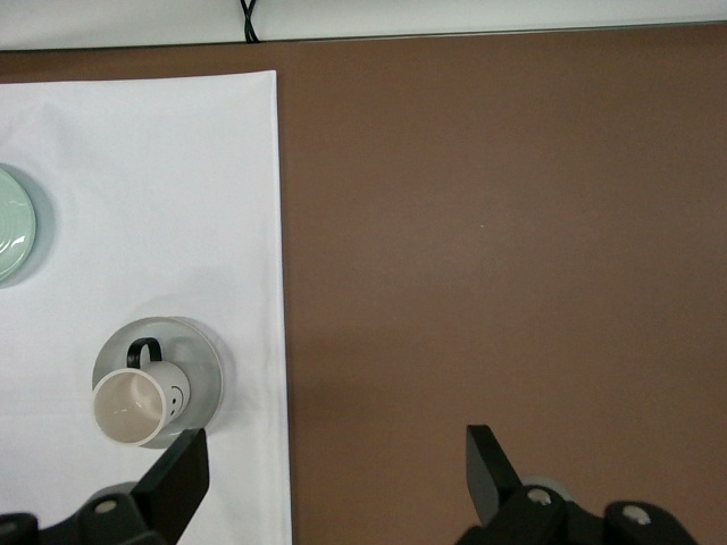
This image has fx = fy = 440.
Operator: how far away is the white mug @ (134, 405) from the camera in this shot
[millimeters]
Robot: 617 millimeters.
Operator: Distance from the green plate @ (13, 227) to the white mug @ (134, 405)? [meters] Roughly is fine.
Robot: 0.31 meters.
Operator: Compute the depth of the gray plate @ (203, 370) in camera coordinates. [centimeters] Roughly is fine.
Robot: 62 centimeters.
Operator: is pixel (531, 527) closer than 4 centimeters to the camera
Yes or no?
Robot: No.
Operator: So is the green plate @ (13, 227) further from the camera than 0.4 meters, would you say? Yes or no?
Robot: Yes.
